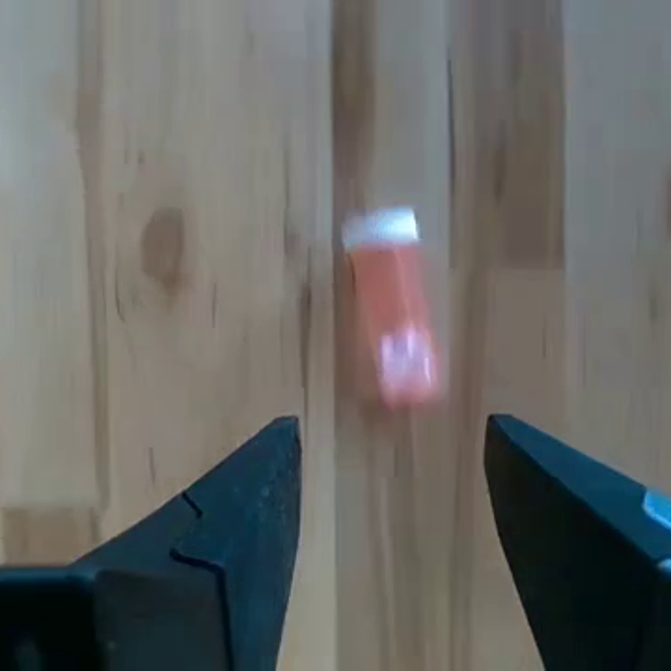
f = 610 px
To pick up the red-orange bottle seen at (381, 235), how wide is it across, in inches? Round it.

1

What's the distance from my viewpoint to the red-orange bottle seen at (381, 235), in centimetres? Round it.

23

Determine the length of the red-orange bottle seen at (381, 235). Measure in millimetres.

74

